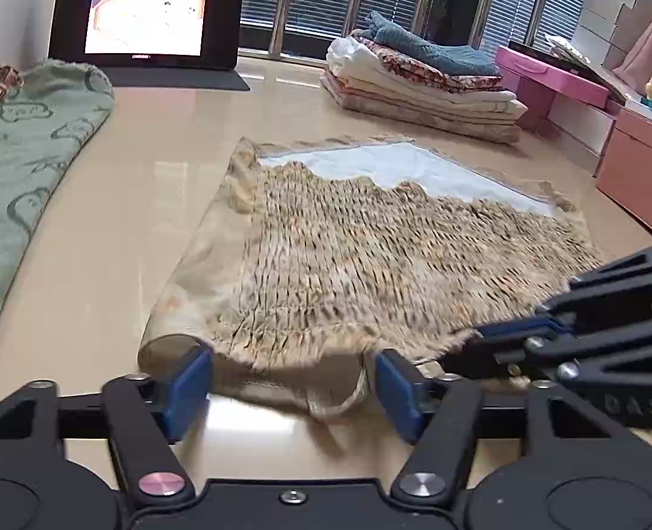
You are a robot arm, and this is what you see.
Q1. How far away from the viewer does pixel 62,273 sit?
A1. 19 centimetres

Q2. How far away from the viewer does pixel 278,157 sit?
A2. 35 centimetres

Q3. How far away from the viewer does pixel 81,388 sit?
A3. 14 centimetres

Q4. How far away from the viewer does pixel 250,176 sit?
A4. 31 centimetres

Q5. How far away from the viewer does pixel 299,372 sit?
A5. 17 centimetres

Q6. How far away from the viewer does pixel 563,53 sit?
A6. 73 centimetres

